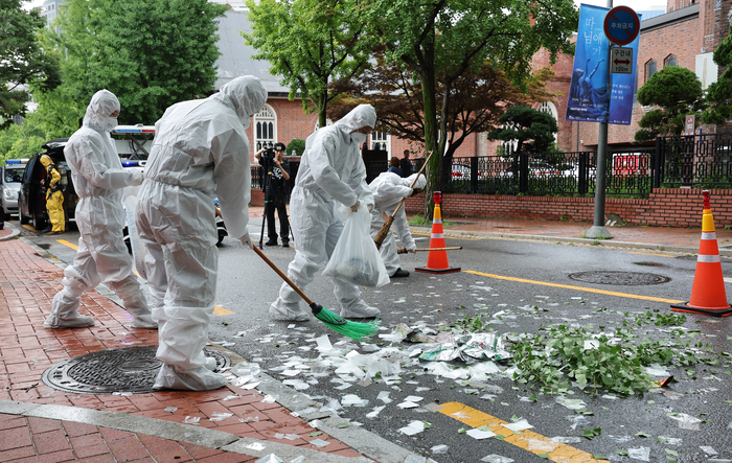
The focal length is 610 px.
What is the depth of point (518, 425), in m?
3.235
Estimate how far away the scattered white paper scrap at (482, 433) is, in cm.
314.5
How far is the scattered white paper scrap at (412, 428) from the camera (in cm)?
323.4
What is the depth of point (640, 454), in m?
2.893
